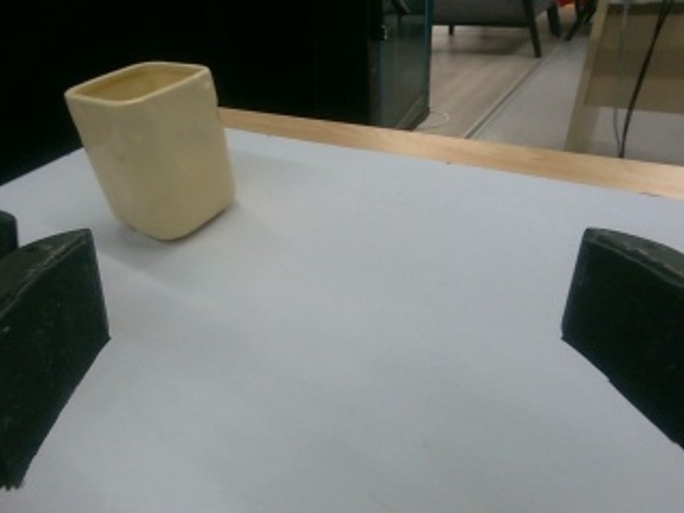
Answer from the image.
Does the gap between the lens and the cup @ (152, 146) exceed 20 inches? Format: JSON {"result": false}
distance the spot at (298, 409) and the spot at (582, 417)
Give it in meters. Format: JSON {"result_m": 0.128}
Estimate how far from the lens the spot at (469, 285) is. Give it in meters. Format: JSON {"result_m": 0.289}
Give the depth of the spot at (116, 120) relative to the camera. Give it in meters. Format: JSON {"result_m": 0.285}
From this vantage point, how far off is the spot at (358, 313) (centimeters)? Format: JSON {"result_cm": 27.6}
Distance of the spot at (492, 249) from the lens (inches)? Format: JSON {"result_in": 12.5}
